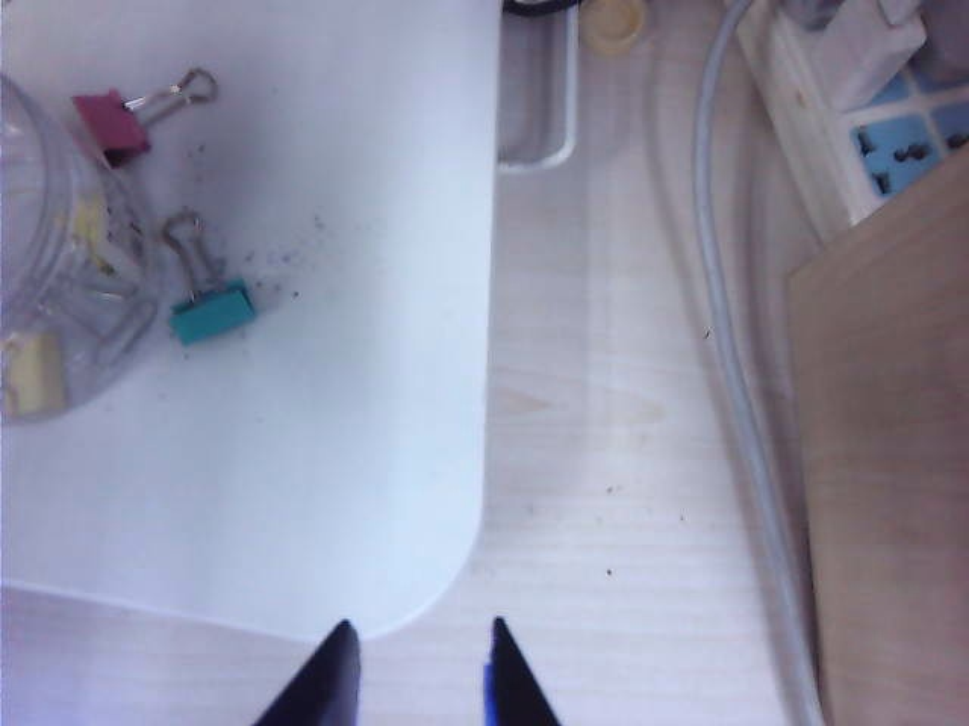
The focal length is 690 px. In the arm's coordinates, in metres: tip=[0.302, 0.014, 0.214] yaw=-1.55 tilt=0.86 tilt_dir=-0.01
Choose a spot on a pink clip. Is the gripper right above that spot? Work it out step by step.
Pink clip: at (114, 123)
Going straight down, the gripper lands at: (456, 597)
Error right in the image ≈ -0.129 m
Error up in the image ≈ 0.162 m
Image right, in the arm's axes = (cos(yaw), sin(yaw)) = (cos(-1.55), sin(-1.55)) = (0.021, -1.000)
Image up, in the arm's axes = (-sin(yaw), cos(yaw)) = (1.000, 0.021)
Move = error right * image right + error up * image up = -0.129 * (0.021, -1.000) + 0.162 * (1.000, 0.021) = (0.159, 0.132) m
Target = tip + move = (0.302, 0.014) + (0.159, 0.132) = (0.461, 0.146) m
Length of the move = sqrt(0.159^2 + 0.132^2) = 0.207 m
Lined up (within 0.02 m)? 0.207 >= 0.02, so no
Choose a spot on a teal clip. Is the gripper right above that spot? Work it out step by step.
Teal clip: at (209, 310)
Going straight down, the gripper lands at: (456, 597)
Error right in the image ≈ -0.085 m
Error up in the image ≈ 0.091 m
Image right, in the arm's axes = (cos(yaw), sin(yaw)) = (cos(-1.55), sin(-1.55)) = (0.021, -1.000)
Image up, in the arm's axes = (-sin(yaw), cos(yaw)) = (1.000, 0.021)
Move = error right * image right + error up * image up = -0.085 * (0.021, -1.000) + 0.091 * (1.000, 0.021) = (0.089, 0.087) m
Target = tip + move = (0.302, 0.014) + (0.089, 0.087) = (0.391, 0.101) m
Length of the move = sqrt(0.089^2 + 0.087^2) = 0.124 m
Lined up (within 0.02 m)? 0.124 >= 0.02, so no
